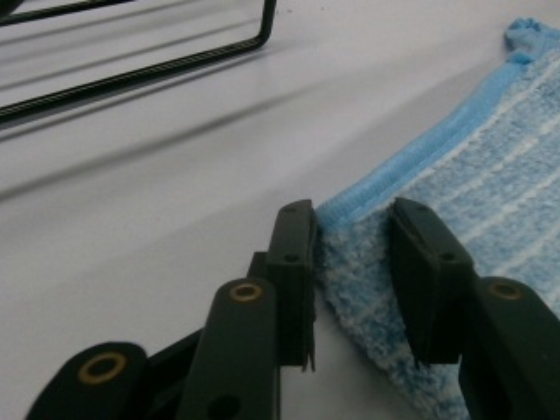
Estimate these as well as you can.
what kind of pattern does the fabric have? it has pale whitish stripes running across a fuzzy, speckled blue.
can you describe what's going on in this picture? a black two-fingered gripper is at the edge of a fuzzy blue and white cloth lying on a plain white surface. part of a black wire frame shows in the upper left, with soft shadows across the surface.
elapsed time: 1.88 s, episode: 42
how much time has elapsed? 1.88 s have elapsed.
Need depth of the spot at pixel [382, 377] from the camera. No need to be exact. 100 mm.
Compared with the cloth @ [553, 175], is the spot at pixel [485, 331] farther from the camera? Reply YES or NO. NO.
Could you check which is nearer to the camera, the spot at pixel [25, 233] or the spot at pixel [161, 32]? The spot at pixel [25, 233].
